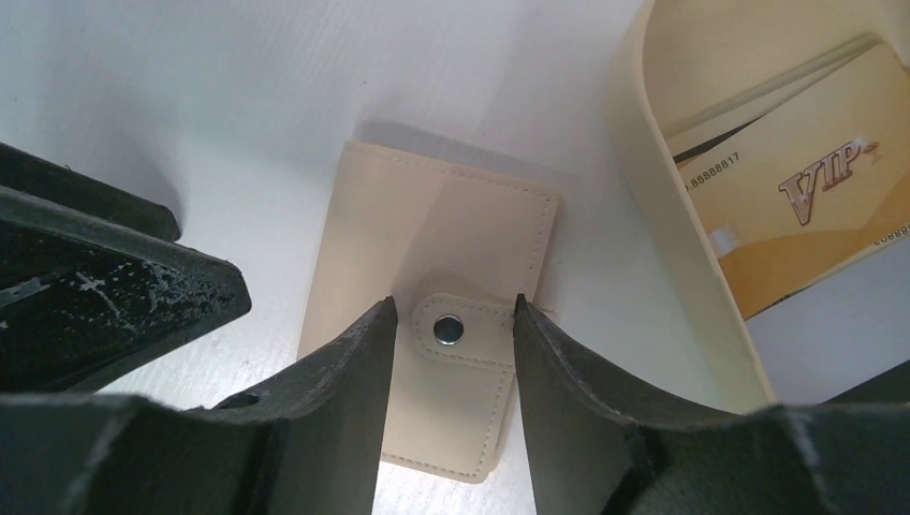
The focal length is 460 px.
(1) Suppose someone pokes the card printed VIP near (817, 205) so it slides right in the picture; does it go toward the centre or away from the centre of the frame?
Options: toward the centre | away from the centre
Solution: away from the centre
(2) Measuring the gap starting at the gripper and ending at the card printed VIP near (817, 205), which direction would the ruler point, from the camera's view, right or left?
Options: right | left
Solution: right
